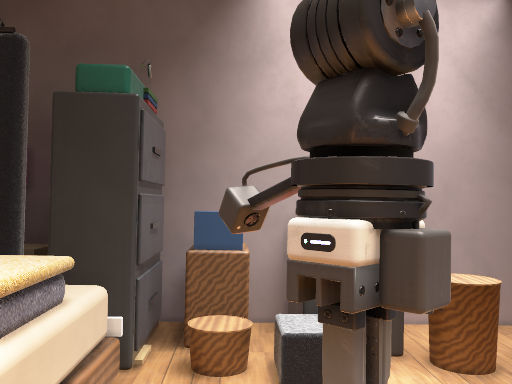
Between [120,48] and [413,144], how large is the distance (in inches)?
134.02

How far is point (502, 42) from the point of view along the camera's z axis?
11.302 ft

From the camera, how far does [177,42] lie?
10.989 feet

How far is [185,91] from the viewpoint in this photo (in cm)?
334.5

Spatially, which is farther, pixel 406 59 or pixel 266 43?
pixel 266 43

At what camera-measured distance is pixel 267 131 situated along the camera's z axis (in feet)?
11.033

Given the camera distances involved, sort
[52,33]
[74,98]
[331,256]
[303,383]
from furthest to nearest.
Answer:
1. [52,33]
2. [74,98]
3. [303,383]
4. [331,256]

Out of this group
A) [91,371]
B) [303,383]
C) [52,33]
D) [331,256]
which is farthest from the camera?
[52,33]

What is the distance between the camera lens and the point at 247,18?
3373 millimetres

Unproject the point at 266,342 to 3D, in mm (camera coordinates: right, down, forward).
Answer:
(62, 890, 2867)

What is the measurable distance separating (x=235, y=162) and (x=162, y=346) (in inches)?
51.01

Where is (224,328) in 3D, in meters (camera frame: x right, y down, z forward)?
(-0.151, 0.656, 2.330)

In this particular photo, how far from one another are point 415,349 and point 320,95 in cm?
286.2

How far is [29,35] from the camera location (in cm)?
330.8

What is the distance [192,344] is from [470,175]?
227.7cm

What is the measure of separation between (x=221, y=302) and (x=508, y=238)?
6.935ft

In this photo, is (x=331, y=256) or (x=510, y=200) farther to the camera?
(x=510, y=200)

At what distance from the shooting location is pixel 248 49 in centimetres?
336.9

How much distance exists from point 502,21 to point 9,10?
343.6 cm

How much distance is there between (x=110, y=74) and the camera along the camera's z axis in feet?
8.076

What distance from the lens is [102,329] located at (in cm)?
198.9

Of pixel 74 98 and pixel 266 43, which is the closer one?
pixel 74 98

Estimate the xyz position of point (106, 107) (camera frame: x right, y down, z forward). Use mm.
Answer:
(-727, -411, 2358)
